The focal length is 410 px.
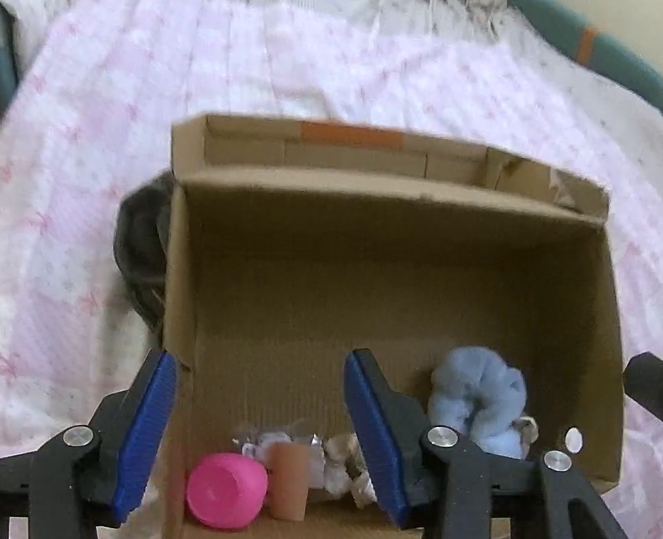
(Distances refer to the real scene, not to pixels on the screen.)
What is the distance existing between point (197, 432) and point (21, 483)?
0.628 feet

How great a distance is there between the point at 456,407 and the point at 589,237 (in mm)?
151

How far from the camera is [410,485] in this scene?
0.235 ft

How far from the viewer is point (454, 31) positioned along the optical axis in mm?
1006

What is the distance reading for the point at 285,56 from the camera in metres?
0.582

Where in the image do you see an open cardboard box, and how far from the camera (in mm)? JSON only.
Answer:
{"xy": [398, 203], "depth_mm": 204}

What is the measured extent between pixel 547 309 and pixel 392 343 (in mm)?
134

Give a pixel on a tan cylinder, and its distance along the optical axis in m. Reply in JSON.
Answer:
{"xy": [288, 483], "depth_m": 0.217}

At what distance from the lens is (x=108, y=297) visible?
282 mm

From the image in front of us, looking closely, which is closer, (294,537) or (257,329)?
(294,537)

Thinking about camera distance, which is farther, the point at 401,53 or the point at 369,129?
the point at 401,53

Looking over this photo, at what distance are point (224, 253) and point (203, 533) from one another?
175mm

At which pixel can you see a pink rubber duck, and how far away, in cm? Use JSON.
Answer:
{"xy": [226, 491], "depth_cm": 19.1}

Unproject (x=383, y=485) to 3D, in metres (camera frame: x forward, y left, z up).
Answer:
(0.078, -0.013, -0.046)

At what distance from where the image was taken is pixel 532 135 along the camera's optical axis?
616 millimetres

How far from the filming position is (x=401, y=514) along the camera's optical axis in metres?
0.068

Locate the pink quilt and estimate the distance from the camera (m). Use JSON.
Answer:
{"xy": [278, 63], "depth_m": 0.574}

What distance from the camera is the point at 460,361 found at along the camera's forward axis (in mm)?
262

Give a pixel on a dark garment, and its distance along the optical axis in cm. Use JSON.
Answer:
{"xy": [141, 256], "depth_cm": 28.2}

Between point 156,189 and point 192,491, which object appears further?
point 156,189

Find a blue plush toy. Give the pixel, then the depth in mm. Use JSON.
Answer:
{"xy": [478, 399], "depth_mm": 253}

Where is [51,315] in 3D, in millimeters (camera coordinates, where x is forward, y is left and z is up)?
(253, 206, -37)

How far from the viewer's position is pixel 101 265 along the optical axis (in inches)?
11.65
